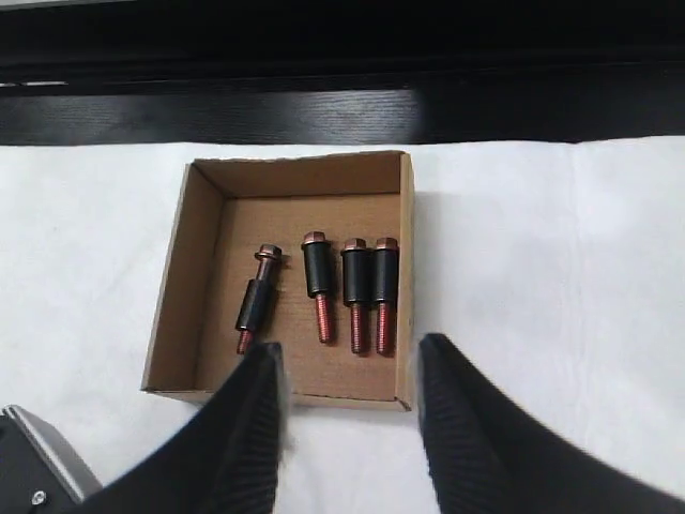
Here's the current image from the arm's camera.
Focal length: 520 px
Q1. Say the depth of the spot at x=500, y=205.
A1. 36.6 centimeters, roughly.

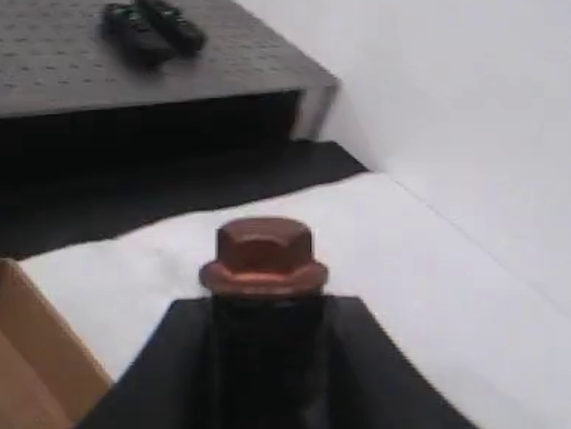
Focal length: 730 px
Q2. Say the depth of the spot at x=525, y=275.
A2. 62.2 centimeters, roughly.

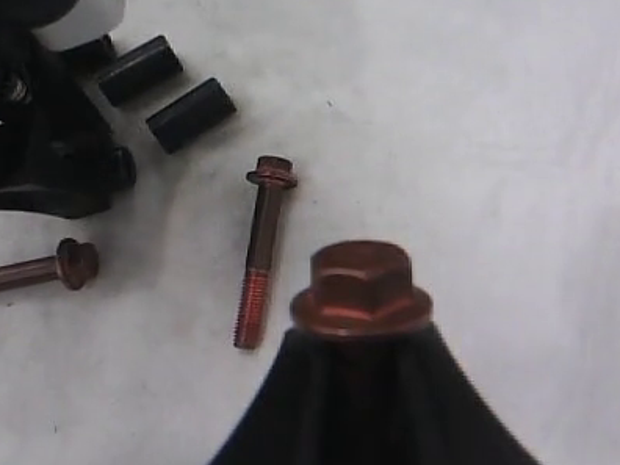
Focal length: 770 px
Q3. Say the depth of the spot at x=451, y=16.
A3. 32.6 centimeters, roughly.

